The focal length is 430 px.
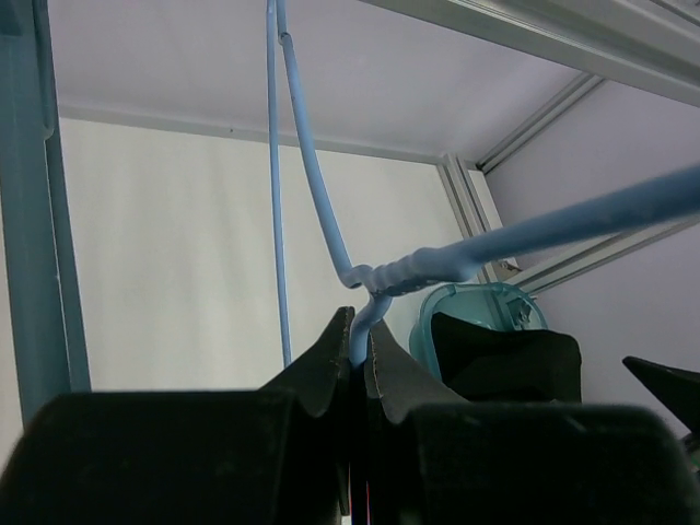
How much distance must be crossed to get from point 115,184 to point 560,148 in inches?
30.27

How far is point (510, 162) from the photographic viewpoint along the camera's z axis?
925 millimetres

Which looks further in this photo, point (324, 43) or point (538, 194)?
point (538, 194)

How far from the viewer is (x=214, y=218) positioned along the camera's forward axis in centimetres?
59.0

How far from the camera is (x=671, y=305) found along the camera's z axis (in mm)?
669

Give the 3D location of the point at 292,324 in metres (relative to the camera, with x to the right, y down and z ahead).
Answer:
(-0.085, 0.083, 0.579)

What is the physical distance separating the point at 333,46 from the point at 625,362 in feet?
1.723

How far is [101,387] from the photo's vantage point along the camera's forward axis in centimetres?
44.7

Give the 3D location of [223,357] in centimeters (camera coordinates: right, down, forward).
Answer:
(-16.1, 11.4, 51.9)

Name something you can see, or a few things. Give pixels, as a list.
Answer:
- hanger [514,234]

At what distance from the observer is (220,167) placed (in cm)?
62.6

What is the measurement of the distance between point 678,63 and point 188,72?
539 mm

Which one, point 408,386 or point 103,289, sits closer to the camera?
point 408,386

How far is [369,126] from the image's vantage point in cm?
76.0

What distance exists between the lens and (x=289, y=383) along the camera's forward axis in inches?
3.26

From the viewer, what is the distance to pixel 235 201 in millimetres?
615

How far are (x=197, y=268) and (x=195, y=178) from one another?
137 millimetres

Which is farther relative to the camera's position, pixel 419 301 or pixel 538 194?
pixel 538 194
